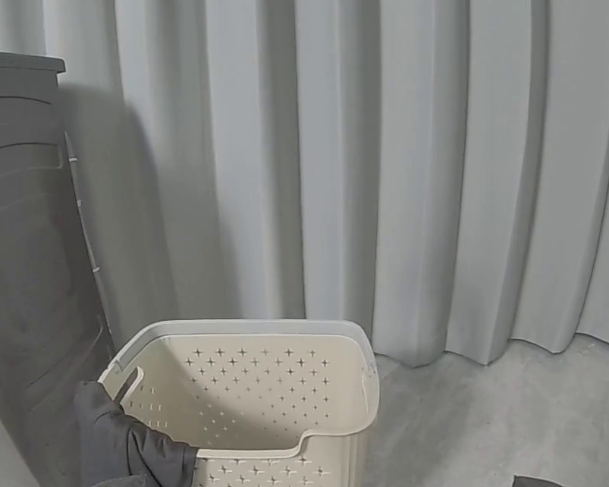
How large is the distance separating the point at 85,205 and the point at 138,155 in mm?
173

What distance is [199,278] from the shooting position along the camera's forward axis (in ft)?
3.211

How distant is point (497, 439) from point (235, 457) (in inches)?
25.84

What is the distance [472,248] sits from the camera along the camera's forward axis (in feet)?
3.124

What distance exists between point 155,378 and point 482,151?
852 mm

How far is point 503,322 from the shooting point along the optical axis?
99.0 centimetres

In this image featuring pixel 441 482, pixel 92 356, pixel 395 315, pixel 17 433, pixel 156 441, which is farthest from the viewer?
pixel 395 315

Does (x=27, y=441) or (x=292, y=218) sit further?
(x=292, y=218)

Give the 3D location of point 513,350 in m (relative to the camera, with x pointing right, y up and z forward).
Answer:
(0.642, -0.319, 1.089)

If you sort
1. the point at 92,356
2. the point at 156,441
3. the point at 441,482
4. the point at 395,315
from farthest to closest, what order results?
the point at 395,315, the point at 92,356, the point at 441,482, the point at 156,441

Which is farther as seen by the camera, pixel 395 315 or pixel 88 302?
pixel 395 315

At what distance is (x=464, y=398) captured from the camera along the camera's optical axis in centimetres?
90.8

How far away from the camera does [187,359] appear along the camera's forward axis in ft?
2.185

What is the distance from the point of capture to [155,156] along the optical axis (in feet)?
2.766

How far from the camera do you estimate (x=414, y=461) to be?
28.86 inches

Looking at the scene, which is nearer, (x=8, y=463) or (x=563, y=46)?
(x=8, y=463)

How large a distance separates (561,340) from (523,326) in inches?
4.81

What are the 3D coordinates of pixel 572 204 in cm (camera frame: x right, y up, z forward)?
(68.3, 11.3, 88.9)

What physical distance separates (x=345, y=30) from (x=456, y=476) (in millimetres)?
941

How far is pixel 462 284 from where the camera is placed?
98.8 centimetres

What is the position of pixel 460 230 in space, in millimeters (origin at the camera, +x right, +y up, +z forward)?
(396, 38, 960)

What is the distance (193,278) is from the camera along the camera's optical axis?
3.169 ft

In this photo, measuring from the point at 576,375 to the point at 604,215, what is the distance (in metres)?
0.459
